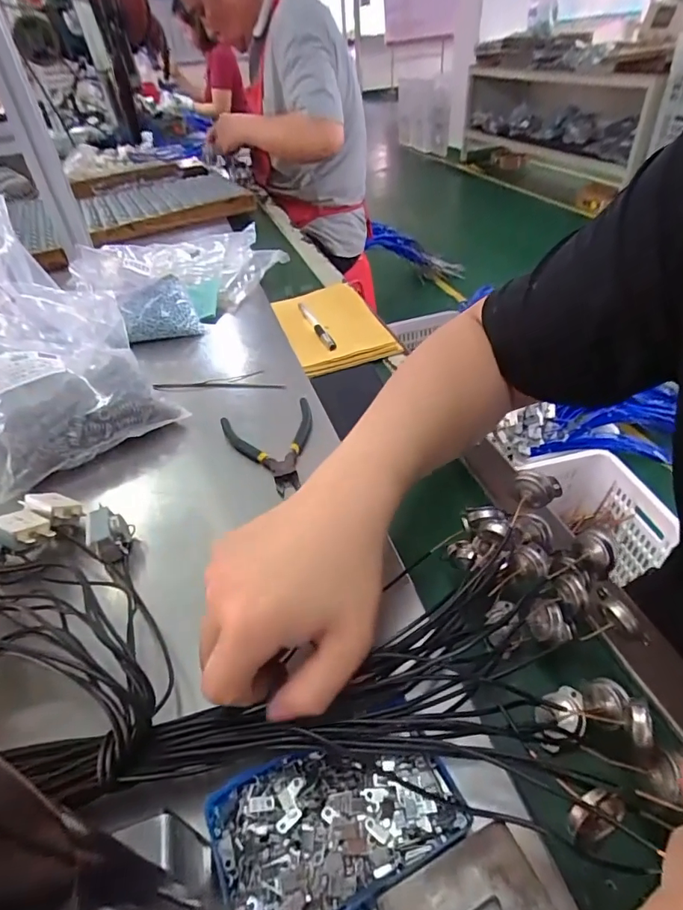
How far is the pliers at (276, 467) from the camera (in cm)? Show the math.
Opposite edges: (300, 398), (300, 486)
True size across the line of sight ≈ 8.2 cm
Size in pixels = 486 − 398 = 88 px
Focal length ≈ 480 px
Depth = focal length × true size ÷ size in pixels = 480 × 8.2 ÷ 88 = 44.7 cm
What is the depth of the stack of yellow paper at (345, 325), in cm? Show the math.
Opposite edges: (272, 304), (402, 350)
True size across the line of sight ≈ 18.9 cm
Size in pixels = √((402 − 272)² + (350 − 304)²) = 138 px
Depth = focal length × true size ÷ size in pixels = 480 × 18.9 ÷ 138 = 65.7 cm
